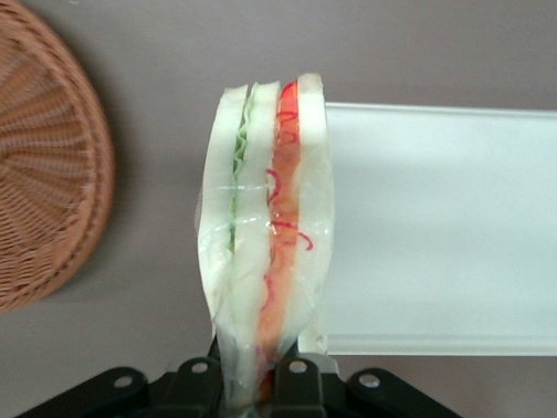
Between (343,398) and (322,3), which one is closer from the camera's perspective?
(343,398)

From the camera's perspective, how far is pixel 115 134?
1.331 ft

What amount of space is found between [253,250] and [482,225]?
362mm

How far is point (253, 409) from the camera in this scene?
5.01 inches

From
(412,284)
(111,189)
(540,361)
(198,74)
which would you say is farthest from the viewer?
(540,361)

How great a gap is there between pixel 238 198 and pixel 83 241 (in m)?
0.274

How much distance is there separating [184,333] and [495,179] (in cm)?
36.2

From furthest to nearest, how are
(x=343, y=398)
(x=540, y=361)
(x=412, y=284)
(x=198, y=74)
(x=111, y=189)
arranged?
1. (x=540, y=361)
2. (x=412, y=284)
3. (x=198, y=74)
4. (x=111, y=189)
5. (x=343, y=398)

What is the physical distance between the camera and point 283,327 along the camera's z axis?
139mm

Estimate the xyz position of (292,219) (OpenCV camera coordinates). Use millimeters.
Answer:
(5, 4, 149)

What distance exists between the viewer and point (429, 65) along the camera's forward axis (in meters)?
0.392

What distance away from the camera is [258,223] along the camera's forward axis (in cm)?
14.9

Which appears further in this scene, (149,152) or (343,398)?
(149,152)

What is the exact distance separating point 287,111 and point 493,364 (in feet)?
1.455

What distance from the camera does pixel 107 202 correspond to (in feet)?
1.211

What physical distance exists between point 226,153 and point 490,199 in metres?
0.350

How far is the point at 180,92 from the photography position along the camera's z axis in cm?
39.7

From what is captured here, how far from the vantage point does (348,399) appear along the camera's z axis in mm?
109

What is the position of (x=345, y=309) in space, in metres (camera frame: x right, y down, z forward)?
(0.072, 0.107, 0.459)

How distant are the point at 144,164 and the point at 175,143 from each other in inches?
1.44

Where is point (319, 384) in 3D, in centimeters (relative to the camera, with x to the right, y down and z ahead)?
(1.1, 4.5, 11.1)

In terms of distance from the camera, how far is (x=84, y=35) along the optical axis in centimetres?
38.1
